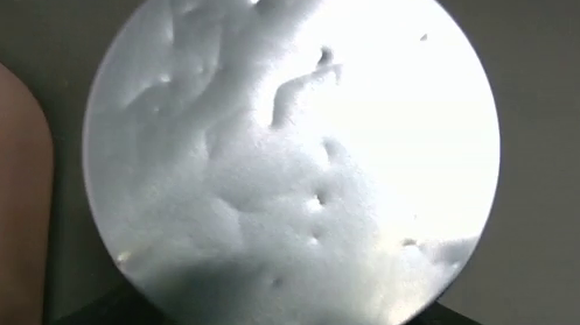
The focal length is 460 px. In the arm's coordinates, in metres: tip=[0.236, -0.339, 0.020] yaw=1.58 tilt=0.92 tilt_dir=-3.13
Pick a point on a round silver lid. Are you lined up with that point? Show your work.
Round silver lid: at (292, 147)
Spot straight below the gripper: (265, 281)
Error right in the picture ≈ 0.007 m
Error up in the picture ≈ 0.030 m
Picture right, in the arm's axes = (cos(yaw), sin(yaw)) = (cos(1.58), sin(1.58)) = (-0.009, 1.000)
Picture up, in the arm's axes = (-sin(yaw), cos(yaw)) = (-1.000, -0.009)
Move = error right · picture right + error up · picture up = 0.007 · (-0.009, 1.000) + 0.030 · (-1.000, -0.009) = (-0.030, 0.007) m
Target = tip + move = (0.236, -0.339) + (-0.030, 0.007) = (0.206, -0.332) m
Distance to move = √((-0.030)² + 0.007²) = 0.031 m
Lined up (within 0.02 m)? 0.031 ≥ 0.02, so no
